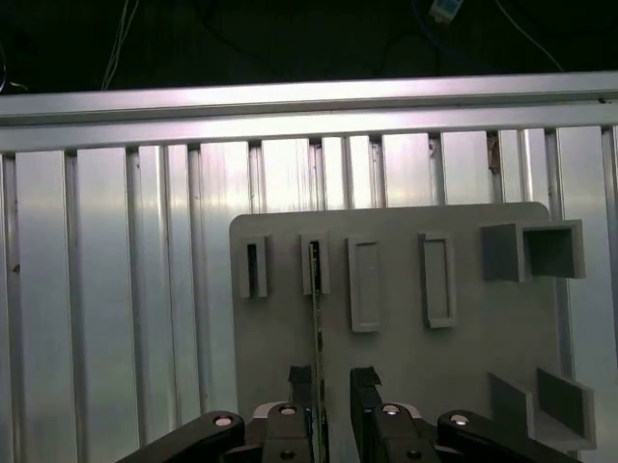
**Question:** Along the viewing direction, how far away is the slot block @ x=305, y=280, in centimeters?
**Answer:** approx. 22.6 cm

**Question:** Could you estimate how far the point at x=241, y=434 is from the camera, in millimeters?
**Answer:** approx. 102 mm

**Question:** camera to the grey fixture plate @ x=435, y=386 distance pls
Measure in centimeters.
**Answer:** approx. 24.1 cm

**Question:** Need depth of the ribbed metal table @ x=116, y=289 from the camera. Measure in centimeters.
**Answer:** approx. 24.5 cm

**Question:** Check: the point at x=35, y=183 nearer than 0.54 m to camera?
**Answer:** yes

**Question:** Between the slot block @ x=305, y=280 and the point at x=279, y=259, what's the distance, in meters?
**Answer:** approx. 0.024 m

